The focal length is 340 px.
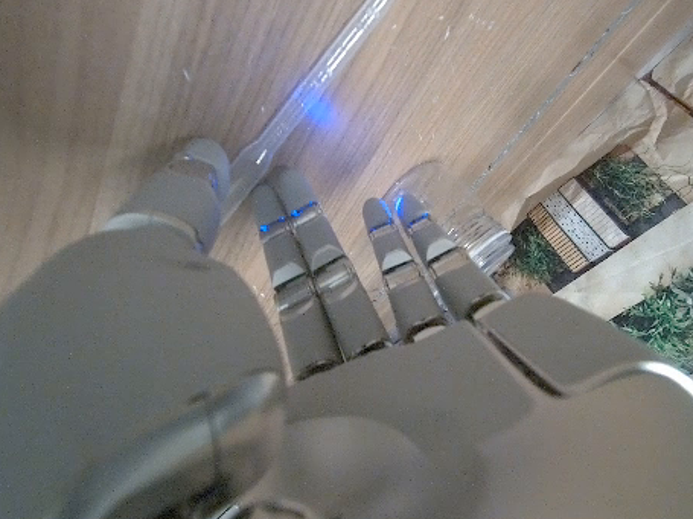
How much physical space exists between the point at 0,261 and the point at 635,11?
47.7cm

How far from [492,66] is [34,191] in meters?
0.242

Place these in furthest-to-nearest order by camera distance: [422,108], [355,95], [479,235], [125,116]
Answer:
[479,235]
[422,108]
[355,95]
[125,116]

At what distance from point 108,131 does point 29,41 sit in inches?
1.09

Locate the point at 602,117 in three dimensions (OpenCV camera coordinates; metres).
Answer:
(0.401, -0.203, 0.513)

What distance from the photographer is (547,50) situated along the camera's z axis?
253 millimetres

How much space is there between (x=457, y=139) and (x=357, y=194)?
0.327ft

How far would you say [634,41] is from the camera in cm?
36.5

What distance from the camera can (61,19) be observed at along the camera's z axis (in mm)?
88

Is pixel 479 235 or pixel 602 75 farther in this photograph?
pixel 602 75

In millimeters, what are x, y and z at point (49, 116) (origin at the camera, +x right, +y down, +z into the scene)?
(-83, -37, 101)

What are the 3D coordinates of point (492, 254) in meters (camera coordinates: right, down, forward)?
(0.102, -0.003, 0.232)

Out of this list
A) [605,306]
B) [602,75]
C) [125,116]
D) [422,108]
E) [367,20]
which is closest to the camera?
[125,116]

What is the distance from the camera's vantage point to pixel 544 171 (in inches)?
22.36

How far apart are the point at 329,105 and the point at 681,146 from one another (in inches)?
21.86

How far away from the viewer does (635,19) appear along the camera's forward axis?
1.047ft

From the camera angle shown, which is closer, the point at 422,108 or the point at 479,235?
the point at 422,108

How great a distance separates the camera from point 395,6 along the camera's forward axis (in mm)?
142

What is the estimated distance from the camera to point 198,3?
0.102 m

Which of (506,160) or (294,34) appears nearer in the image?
(294,34)

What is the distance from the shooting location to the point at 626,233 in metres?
0.492

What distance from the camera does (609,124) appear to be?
506 millimetres

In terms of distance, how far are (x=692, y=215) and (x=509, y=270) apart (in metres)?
0.252
